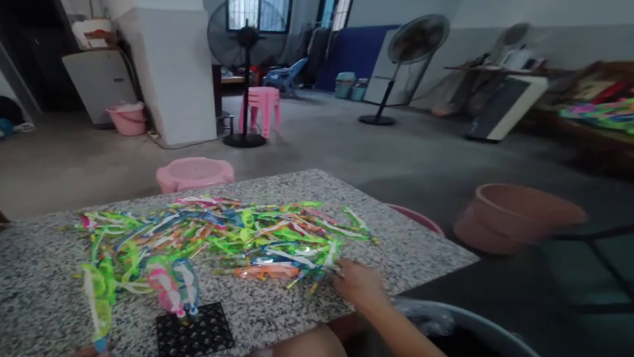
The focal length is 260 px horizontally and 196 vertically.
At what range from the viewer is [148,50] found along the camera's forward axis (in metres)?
1.765

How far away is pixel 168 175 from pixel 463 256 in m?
1.016

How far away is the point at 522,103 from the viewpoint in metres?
2.978

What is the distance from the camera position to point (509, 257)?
1.474 metres

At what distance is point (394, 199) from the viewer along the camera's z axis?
1.928 meters

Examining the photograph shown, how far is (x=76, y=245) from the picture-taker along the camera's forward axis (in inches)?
18.19

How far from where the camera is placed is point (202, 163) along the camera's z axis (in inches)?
43.18

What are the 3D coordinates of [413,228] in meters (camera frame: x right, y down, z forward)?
(0.245, 0.180, 0.764)

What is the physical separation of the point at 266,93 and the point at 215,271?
8.271 ft

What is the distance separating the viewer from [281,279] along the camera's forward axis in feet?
1.616

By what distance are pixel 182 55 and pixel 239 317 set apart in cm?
221.2

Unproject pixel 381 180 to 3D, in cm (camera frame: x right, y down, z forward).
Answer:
(45.5, 3.5, 216.6)

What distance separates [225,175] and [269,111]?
190.9 cm

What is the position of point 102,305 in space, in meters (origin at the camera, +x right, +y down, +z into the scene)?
(-0.292, 0.233, 0.271)

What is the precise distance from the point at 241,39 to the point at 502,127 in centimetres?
278.8

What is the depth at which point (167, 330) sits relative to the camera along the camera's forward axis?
0.340 meters

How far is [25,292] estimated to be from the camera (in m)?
0.333

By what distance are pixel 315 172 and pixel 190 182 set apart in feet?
1.634
